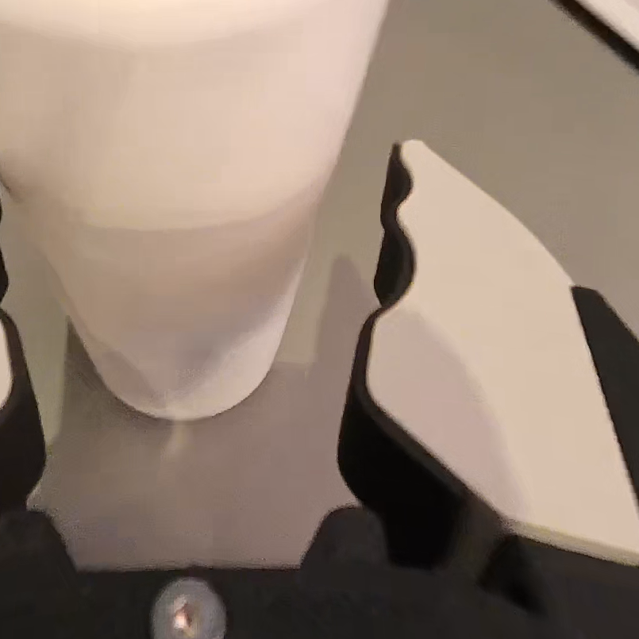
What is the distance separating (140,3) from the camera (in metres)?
0.061

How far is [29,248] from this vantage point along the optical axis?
0.781 ft

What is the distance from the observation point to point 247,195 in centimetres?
10.1

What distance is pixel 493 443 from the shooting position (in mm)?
78
